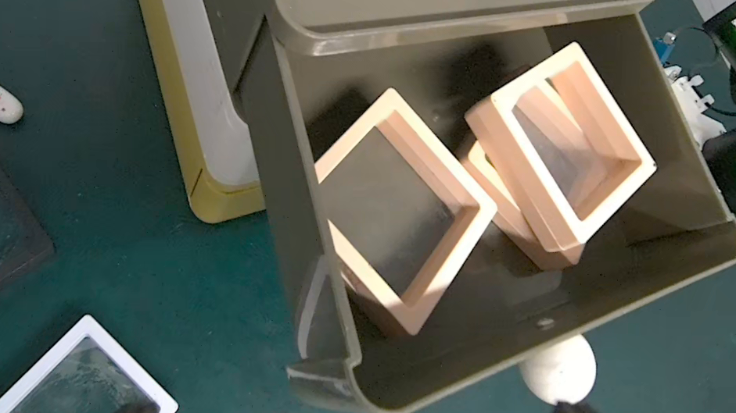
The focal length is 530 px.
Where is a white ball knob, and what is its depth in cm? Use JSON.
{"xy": [561, 367], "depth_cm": 19.5}
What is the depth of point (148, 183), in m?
0.331
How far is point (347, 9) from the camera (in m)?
0.175
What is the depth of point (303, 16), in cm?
16.7
